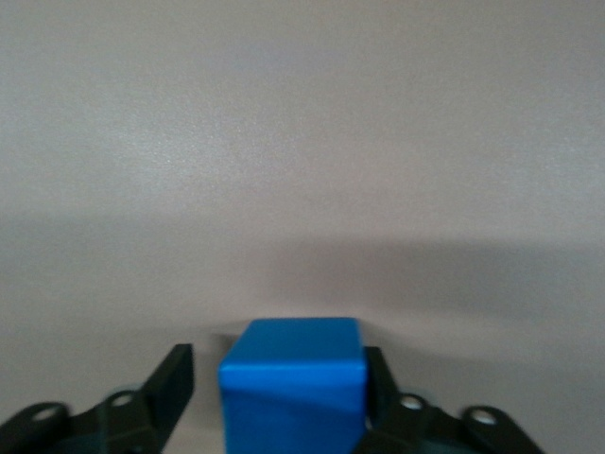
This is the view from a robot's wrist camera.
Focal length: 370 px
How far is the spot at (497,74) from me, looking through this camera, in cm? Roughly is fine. 15
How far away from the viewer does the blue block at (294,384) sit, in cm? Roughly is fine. 12
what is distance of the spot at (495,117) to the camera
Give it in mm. 154
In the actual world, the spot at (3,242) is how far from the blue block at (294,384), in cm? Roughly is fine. 16
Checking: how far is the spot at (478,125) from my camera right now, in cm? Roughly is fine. 15
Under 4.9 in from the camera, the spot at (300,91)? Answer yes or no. no
